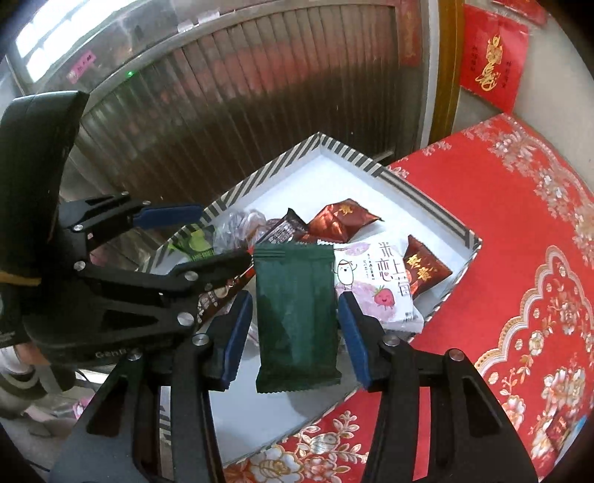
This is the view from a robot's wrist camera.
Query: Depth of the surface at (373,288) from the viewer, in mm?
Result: It's roughly 136 millimeters from the lens.
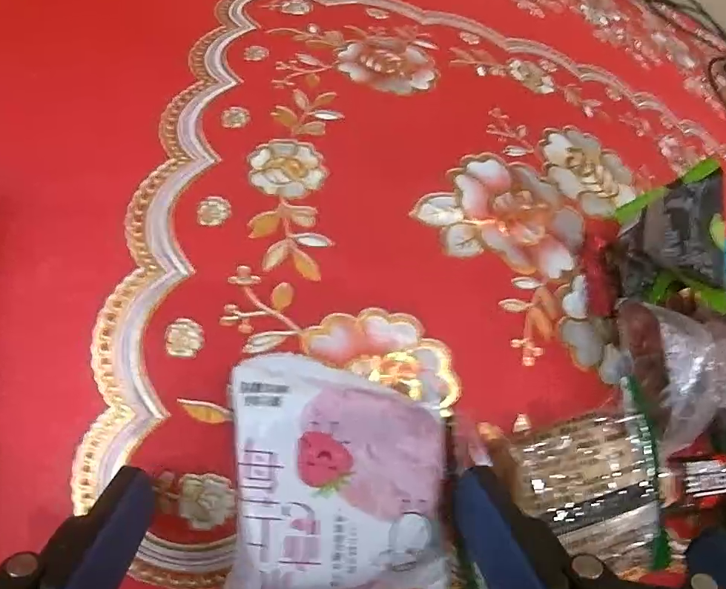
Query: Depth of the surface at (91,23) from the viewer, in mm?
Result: It's roughly 175 millimeters from the lens.
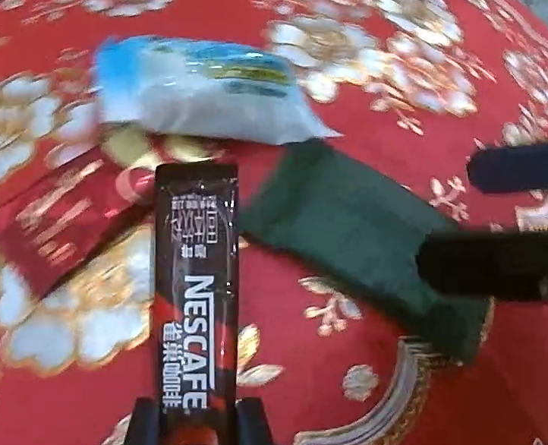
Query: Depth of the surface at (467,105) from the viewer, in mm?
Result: It's roughly 227 millimeters from the lens.
